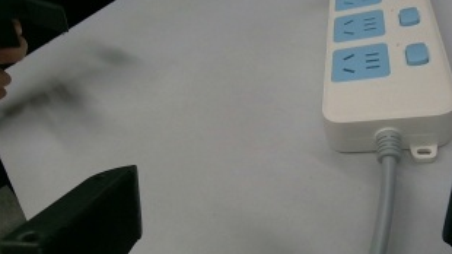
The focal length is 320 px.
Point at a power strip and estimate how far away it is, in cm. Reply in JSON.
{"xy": [390, 82], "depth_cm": 18.0}
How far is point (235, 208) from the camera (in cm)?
19.5
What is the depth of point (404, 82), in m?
0.177
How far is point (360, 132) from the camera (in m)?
0.176
